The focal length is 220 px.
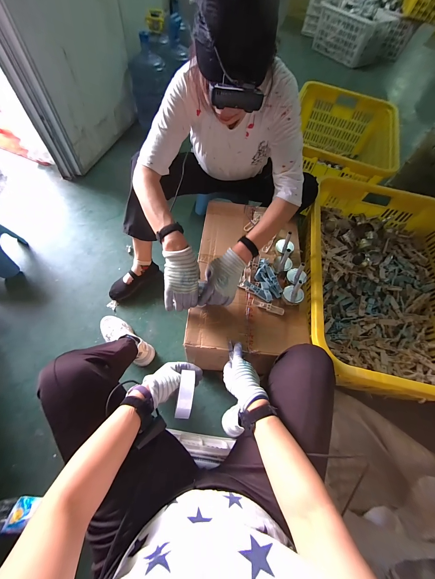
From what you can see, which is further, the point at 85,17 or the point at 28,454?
the point at 85,17

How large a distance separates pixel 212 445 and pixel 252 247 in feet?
1.800

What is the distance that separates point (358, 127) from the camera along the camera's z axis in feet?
5.089

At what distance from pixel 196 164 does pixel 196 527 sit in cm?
104.5

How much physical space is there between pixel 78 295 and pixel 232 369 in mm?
773

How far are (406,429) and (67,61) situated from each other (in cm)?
239.3

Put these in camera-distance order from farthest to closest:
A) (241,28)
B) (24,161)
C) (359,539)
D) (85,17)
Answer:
(24,161) → (85,17) → (359,539) → (241,28)

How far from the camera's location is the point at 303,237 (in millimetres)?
961

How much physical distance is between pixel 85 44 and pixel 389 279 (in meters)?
1.780

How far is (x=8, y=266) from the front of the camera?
2.972ft

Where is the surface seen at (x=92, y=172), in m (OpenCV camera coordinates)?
(-0.735, -0.690, 1.313)

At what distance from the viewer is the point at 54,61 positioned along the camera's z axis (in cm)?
94.3

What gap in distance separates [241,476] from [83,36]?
6.014ft

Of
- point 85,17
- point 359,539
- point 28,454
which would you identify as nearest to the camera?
point 359,539

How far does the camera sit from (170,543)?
313mm

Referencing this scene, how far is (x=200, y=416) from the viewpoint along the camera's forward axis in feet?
2.689

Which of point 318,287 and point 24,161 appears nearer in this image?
point 318,287

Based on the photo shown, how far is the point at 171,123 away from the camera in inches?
22.49

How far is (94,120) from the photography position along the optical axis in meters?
1.235

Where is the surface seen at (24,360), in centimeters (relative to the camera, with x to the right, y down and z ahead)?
(-70.5, 26.1, 81.5)

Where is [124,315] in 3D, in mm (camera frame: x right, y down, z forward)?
(-387, 110, 933)

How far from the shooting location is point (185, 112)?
571 mm

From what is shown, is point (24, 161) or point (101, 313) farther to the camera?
point (24, 161)
